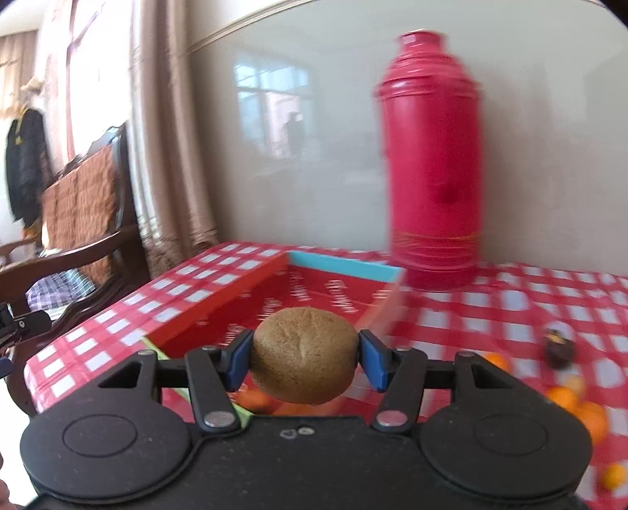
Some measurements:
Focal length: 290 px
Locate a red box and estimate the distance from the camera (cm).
column 234, row 302, 33.8 centimeters
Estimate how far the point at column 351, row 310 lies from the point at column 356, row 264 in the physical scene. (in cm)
5.7
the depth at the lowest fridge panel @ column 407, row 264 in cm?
Can't see any lowest fridge panel
